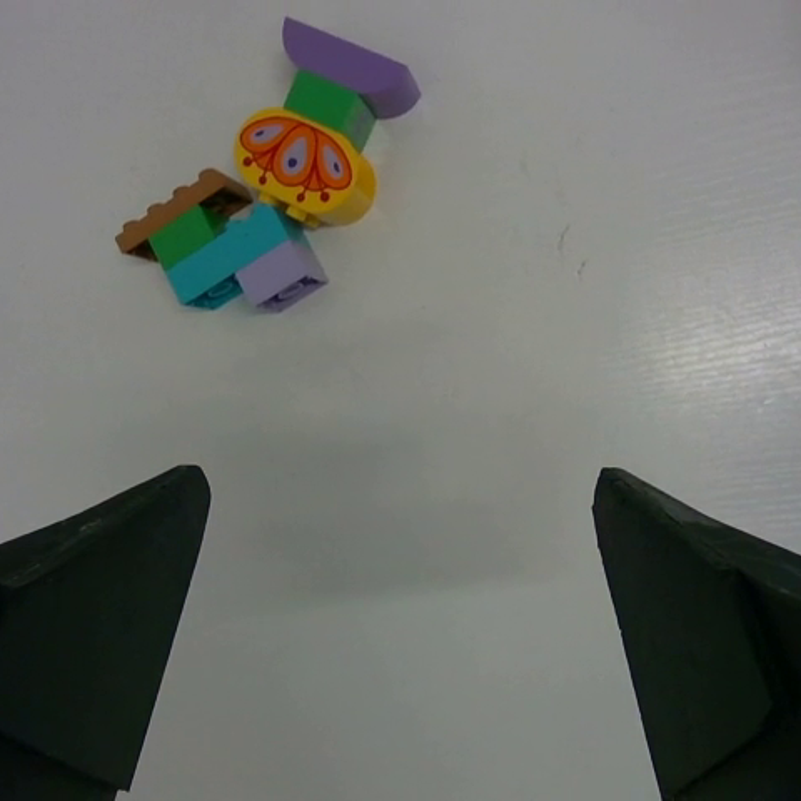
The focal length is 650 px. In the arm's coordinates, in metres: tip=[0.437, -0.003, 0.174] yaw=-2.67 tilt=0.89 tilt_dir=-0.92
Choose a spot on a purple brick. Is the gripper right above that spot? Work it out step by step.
Purple brick: pixel (277, 279)
Going straight down, the gripper lands at: (486, 437)
Error right in the picture ≈ -0.093 m
Error up in the picture ≈ 0.075 m
Picture right, in the arm's axes = (cos(yaw), sin(yaw)) = (cos(-2.67), sin(-2.67)) = (-0.891, -0.454)
Picture up, in the arm's axes = (-sin(yaw), cos(yaw)) = (0.454, -0.891)
Move = error right × picture right + error up × picture up = -0.093 × (-0.891, -0.454) + 0.075 × (0.454, -0.891) = (0.117, -0.025) m
New position = tip + move = (0.437, -0.003) + (0.117, -0.025) = (0.554, -0.028) m
Length of the move = √(0.117² + (-0.025)²) = 0.120 m
Lined up (within 0.02 m)? 0.120 ≥ 0.02, so no
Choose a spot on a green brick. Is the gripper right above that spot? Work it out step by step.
Green brick: pixel (322, 100)
Going straight down, the gripper lands at: (486, 437)
Error right in the picture ≈ -0.069 m
Error up in the picture ≈ 0.154 m
Picture right, in the arm's axes = (cos(yaw), sin(yaw)) = (cos(-2.67), sin(-2.67)) = (-0.891, -0.454)
Picture up, in the arm's axes = (-sin(yaw), cos(yaw)) = (0.454, -0.891)
Move = error right × picture right + error up × picture up = -0.069 × (-0.891, -0.454) + 0.154 × (0.454, -0.891) = (0.131, -0.106) m
New position = tip + move = (0.437, -0.003) + (0.131, -0.106) = (0.568, -0.109) m
Length of the move = √(0.131² + (-0.106)²) = 0.169 m
Lined up (within 0.02 m)? 0.169 ≥ 0.02, so no
